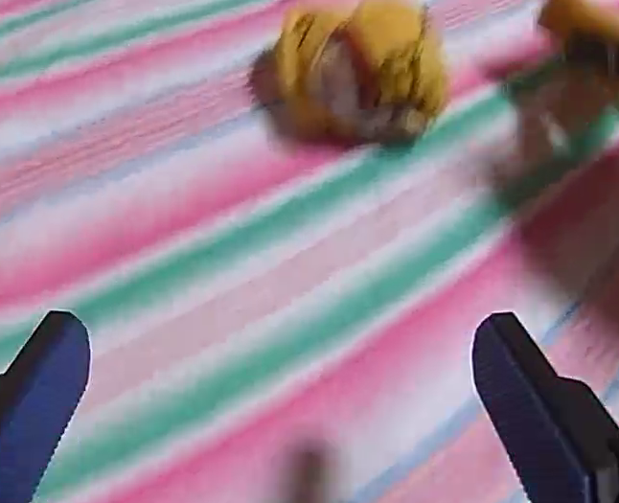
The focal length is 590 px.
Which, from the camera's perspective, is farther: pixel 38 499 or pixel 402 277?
pixel 402 277

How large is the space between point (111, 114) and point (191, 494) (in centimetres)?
15.8

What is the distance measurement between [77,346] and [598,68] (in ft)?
0.796

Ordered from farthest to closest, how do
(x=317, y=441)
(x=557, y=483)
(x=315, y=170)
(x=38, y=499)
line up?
(x=315, y=170), (x=317, y=441), (x=38, y=499), (x=557, y=483)

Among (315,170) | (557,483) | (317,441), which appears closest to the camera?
(557,483)

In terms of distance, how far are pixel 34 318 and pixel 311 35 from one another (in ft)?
0.512

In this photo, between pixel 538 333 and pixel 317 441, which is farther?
pixel 538 333

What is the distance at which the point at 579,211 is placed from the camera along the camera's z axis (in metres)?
0.236

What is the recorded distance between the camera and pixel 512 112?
27.2 centimetres

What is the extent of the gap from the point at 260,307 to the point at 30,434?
111 millimetres

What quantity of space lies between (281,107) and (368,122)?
0.044 meters

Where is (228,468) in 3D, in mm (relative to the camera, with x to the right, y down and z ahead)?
(-22, 62, 159)

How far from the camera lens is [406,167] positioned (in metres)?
0.242

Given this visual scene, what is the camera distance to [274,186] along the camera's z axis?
22.6 cm

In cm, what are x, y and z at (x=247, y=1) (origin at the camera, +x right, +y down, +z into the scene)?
(-3.3, -13.6, 29.9)

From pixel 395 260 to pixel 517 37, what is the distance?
0.185 m

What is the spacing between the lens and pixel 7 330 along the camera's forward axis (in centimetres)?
17.1

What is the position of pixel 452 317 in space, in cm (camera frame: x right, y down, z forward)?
(4.9, 2.4, 19.9)

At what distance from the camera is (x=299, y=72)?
23.5cm

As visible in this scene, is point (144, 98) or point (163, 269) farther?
point (144, 98)

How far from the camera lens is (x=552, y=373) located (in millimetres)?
95

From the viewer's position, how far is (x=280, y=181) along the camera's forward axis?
0.748ft

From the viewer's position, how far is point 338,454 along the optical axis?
0.166m
